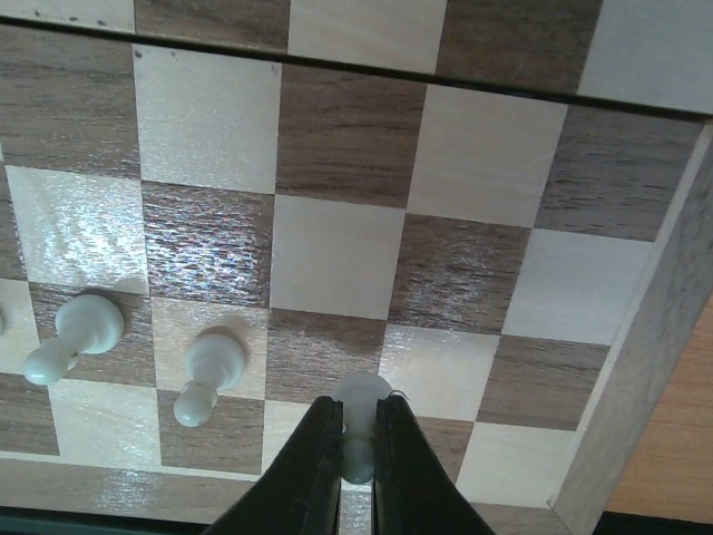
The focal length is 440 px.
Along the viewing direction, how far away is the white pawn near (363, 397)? 100 mm
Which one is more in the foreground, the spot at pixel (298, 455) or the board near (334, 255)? the spot at pixel (298, 455)
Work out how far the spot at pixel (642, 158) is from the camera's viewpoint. 98 mm
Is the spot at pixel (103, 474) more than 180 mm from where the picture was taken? no
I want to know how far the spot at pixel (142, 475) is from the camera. 136 mm
